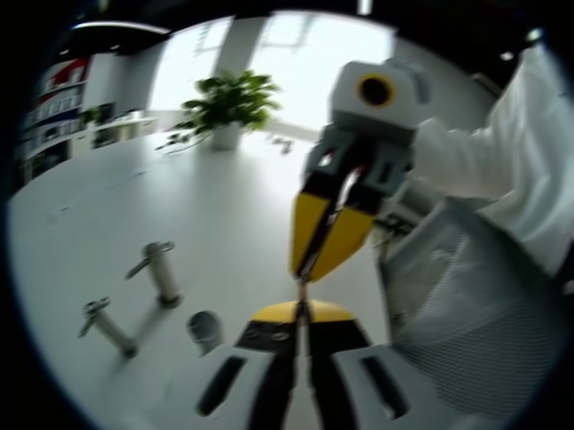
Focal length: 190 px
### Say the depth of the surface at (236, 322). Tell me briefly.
15.0 cm or so.

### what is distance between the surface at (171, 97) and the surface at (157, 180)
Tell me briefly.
roughly 357.8 cm

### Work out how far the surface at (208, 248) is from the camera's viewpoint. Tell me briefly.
Looks like 22.6 cm.

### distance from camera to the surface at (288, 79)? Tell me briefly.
Roughly 196.7 cm.

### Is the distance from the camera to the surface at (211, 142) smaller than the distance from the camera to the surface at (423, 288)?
No

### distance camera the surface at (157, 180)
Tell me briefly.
About 34.5 cm.

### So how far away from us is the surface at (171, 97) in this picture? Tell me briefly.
Depth: 236.3 cm.

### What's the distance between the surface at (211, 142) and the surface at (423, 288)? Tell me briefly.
Around 84.3 cm, point to point.

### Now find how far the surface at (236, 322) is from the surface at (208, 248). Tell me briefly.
Roughly 11.3 cm.

